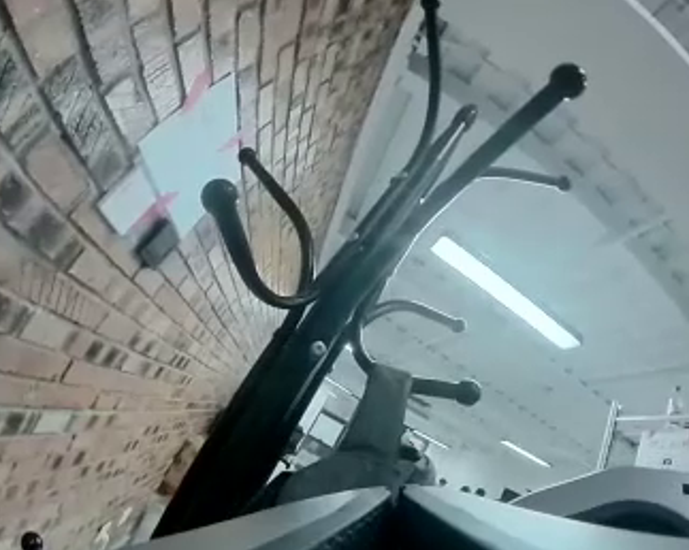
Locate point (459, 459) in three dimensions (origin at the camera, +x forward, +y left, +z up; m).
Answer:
(3.444, -1.427, -2.318)

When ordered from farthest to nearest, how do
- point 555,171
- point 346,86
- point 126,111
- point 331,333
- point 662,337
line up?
point 662,337, point 555,171, point 346,86, point 126,111, point 331,333

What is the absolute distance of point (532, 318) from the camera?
5.666 ft

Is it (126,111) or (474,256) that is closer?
(126,111)

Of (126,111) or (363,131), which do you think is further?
(363,131)

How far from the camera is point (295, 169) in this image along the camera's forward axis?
1.059 metres

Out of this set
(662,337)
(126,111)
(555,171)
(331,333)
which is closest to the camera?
(331,333)

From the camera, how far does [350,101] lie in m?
1.081

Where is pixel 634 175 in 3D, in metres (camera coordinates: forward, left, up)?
(1.163, -1.342, 0.530)

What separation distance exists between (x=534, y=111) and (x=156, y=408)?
1337mm

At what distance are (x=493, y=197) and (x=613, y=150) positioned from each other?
0.717m

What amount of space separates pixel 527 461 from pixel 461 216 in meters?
3.734

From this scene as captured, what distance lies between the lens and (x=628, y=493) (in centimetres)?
7.3

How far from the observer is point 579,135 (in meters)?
1.225

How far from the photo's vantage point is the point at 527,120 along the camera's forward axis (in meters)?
0.179

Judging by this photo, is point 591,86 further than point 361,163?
No

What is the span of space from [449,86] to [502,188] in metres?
0.653

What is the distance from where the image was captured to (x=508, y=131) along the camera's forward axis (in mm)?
185

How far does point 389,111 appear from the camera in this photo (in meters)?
1.679

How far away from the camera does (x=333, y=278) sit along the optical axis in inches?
9.62

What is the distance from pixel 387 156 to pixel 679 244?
1780 millimetres

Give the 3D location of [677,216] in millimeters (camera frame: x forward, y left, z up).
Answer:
(1115, -1619, 366)

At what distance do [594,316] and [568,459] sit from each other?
9.892 feet
